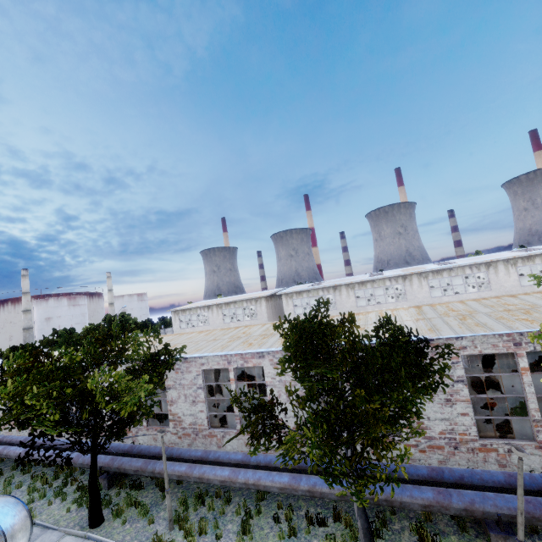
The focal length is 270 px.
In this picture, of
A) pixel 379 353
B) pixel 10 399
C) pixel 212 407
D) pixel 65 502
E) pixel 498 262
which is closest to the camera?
pixel 379 353

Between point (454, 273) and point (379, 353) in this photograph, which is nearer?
point (379, 353)

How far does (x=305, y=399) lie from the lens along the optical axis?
541 cm

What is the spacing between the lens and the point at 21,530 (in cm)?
898

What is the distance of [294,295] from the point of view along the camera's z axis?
3603cm

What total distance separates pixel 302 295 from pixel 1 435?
29161 millimetres

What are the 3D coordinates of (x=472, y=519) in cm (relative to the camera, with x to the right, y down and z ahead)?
(608, 751, 819)

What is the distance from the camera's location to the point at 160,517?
1016 centimetres

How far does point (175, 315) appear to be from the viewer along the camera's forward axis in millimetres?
43125

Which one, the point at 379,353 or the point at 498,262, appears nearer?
the point at 379,353

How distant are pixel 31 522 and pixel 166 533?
15.1ft

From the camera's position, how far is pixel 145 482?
12.5m

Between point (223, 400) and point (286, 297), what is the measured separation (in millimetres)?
20067

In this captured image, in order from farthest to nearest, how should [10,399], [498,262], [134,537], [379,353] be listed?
1. [498,262]
2. [134,537]
3. [10,399]
4. [379,353]

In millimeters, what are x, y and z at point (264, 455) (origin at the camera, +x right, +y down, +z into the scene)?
(-256, 7434, 10938)

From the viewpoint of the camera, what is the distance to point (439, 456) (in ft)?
34.4

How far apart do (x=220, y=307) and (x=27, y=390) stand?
31.1m

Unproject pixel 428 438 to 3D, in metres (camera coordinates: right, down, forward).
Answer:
(6.17, 6.57, 10.64)

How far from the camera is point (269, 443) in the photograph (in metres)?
7.16

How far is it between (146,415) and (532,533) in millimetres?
12725

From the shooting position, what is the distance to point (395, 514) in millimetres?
8734

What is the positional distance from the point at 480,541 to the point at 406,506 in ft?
6.57
